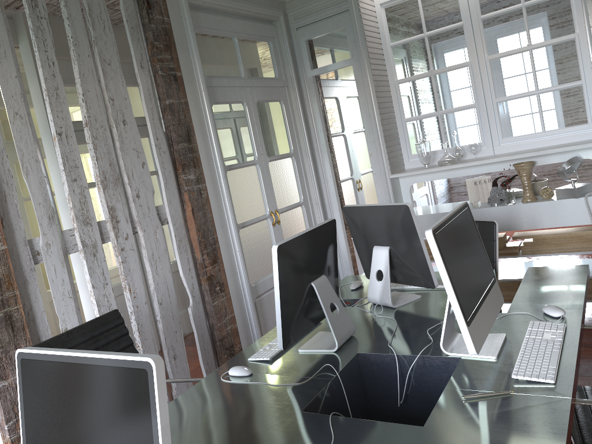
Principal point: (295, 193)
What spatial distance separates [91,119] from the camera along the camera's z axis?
2635 mm

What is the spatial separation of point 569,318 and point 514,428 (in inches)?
29.3

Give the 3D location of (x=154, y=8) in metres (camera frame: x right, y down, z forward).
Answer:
(-0.84, -1.10, 3.05)

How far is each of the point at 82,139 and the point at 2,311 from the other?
247 centimetres

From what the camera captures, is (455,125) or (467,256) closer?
(467,256)

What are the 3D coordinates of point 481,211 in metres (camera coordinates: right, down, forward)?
(1.37, 0.13, 3.78)

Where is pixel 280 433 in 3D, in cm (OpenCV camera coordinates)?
(-5, 71, 151)

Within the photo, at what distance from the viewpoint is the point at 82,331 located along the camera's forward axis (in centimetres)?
208

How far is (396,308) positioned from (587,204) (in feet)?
6.11

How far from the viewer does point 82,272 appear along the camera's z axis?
4.08 metres

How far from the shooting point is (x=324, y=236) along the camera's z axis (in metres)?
2.18

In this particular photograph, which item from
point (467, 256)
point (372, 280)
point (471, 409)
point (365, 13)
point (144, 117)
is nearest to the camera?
point (471, 409)

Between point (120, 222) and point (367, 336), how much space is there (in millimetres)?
1425

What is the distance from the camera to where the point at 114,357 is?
1013mm

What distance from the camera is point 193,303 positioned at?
3.07m

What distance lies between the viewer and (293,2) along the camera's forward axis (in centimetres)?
428

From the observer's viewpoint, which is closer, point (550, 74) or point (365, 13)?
point (550, 74)

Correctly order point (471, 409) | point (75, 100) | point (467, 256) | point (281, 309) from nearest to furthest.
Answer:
point (471, 409) < point (467, 256) < point (281, 309) < point (75, 100)

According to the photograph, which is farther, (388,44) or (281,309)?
(388,44)

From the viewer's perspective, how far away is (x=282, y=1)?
13.9 feet

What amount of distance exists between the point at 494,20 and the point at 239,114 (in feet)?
6.67

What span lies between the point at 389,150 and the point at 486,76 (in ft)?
3.00

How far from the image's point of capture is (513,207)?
144 inches
